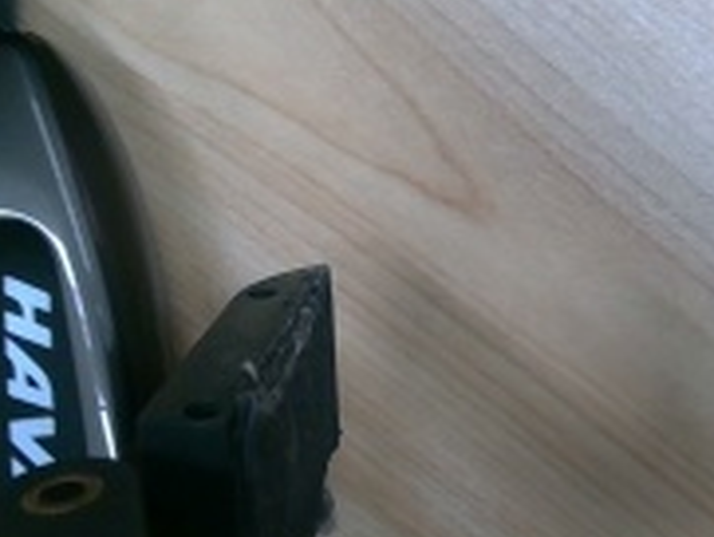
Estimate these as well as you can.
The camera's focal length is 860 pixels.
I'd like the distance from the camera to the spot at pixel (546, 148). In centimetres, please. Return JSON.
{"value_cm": 11.6}
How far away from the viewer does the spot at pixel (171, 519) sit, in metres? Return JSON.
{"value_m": 0.069}
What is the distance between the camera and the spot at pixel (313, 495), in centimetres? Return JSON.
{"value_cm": 8.7}
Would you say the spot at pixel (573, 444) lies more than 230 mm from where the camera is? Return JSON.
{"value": false}
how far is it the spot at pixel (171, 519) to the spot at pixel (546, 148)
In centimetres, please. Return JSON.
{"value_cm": 7.1}
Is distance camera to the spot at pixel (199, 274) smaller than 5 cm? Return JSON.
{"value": false}
